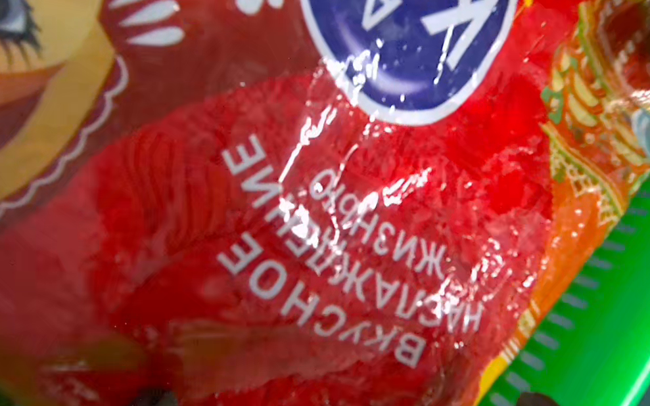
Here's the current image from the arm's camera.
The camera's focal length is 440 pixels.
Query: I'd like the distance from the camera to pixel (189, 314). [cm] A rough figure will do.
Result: Approximately 9 cm.
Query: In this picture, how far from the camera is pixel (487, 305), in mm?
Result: Approximately 108 mm.
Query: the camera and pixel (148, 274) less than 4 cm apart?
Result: No.
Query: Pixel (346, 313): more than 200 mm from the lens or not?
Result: No.
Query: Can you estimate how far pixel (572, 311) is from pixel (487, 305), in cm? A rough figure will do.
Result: Approximately 4 cm.
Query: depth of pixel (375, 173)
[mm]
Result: Approximately 92 mm.
